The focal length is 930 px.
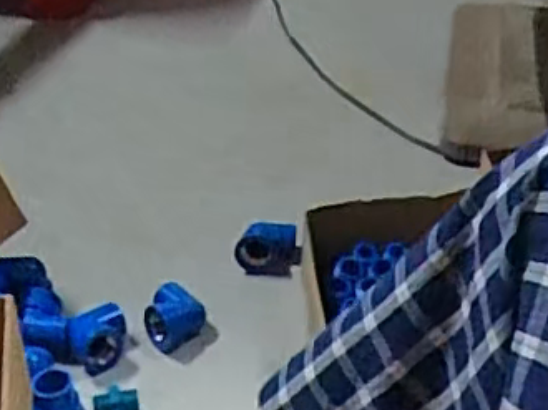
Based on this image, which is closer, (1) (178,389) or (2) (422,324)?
(2) (422,324)

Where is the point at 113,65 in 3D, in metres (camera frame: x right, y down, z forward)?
(-0.238, -0.207, 1.398)

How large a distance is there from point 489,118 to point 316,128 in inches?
9.99

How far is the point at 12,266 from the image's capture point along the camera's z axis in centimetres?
101.9

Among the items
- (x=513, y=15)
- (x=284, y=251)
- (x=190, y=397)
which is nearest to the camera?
(x=190, y=397)

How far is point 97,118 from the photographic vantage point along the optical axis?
138.8 centimetres

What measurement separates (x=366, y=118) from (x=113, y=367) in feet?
2.00

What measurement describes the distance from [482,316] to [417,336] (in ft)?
0.20

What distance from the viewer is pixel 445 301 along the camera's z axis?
0.49 meters

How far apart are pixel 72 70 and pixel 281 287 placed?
21.01 inches

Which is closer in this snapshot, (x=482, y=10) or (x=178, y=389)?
(x=178, y=389)

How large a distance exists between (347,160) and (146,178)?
0.980 ft

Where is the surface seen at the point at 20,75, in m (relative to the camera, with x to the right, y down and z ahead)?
(-0.374, -0.191, 1.388)

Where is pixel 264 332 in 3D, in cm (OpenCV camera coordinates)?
(-1.0, 14.1, 102.6)

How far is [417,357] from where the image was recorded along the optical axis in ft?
1.65

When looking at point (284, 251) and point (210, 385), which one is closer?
point (210, 385)

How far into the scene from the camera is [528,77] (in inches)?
57.82

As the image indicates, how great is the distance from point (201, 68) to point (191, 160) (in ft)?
0.45

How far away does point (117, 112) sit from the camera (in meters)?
1.38

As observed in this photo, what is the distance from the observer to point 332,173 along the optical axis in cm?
134.9

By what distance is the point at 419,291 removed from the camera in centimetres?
49.6

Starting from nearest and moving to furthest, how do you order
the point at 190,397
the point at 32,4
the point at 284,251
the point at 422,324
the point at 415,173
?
the point at 422,324 < the point at 190,397 < the point at 284,251 < the point at 415,173 < the point at 32,4

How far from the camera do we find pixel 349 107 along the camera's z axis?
141.0 cm
